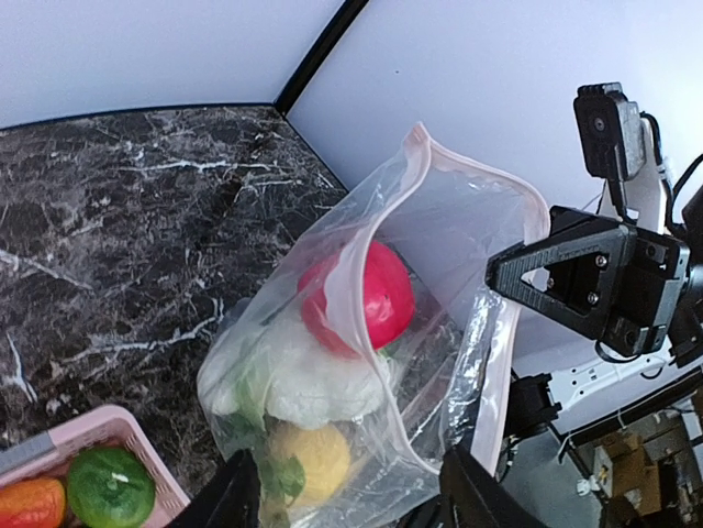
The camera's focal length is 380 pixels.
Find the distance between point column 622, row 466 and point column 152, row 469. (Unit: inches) 138.9
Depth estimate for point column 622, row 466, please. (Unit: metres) 2.223
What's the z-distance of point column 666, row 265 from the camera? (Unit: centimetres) 14.7
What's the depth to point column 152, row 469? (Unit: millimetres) 234
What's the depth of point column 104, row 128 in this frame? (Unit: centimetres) 45.9
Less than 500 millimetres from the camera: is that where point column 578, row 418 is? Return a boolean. false
